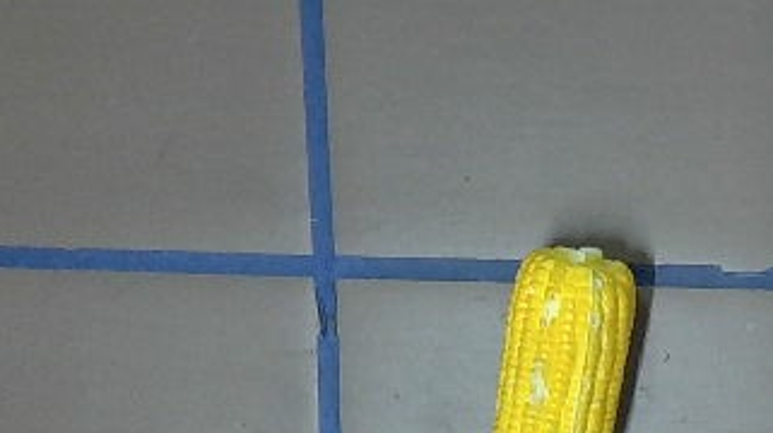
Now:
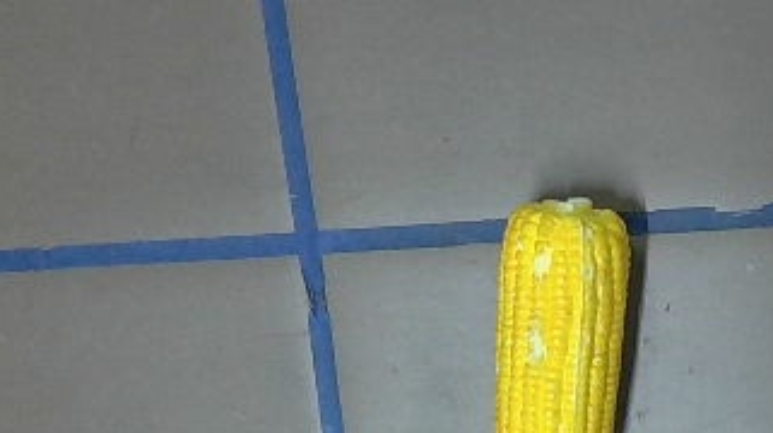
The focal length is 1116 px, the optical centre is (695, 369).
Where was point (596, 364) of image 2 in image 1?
[593, 409]
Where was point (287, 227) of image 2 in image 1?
[305, 249]
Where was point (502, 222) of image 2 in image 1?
[514, 264]
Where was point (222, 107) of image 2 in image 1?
[253, 128]
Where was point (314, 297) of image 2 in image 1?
[324, 319]
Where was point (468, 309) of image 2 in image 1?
[473, 343]
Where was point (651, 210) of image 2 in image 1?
[659, 263]
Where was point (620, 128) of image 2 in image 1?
[636, 183]
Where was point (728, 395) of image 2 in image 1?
out of view
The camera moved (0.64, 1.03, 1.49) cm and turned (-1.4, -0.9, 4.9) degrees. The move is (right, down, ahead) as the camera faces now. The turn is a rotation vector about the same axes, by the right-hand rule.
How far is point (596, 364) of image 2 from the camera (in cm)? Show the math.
In image 1: (593, 409)
Lens distortion: small
Without the rotation = (593, 409) rotated by (1.4, 0.9, -4.9) degrees = (613, 390)
Parallax in y = 390 - 364 = 26 px
Pixels from centre = 390 - 369 = 21 px
Depth = (focal length * move down - pixels from centre * move ahead) / parallax = (1116 * 1.03 - 21 * 1.49) / 26 = (1149.48 - 31.29) / 26 = 1118.19 / 26 = 43.0 cm
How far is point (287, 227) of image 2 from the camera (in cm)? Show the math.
In image 1: (305, 249)
Lens distortion: small
Without the rotation = (305, 249) rotated by (1.4, 0.9, -4.9) degrees = (314, 255)
Parallax in y = 255 - 227 = 28 px
Pixels from centre = 255 - 369 = -114 px
Depth = (focal length * move down - pixels from centre * move ahead) / parallax = (1116 * 1.03 - (-114) * 1.49) / 28 = (1149.48 - (-169.86)) / 28 = 1319.34 / 28 = 47.1 cm
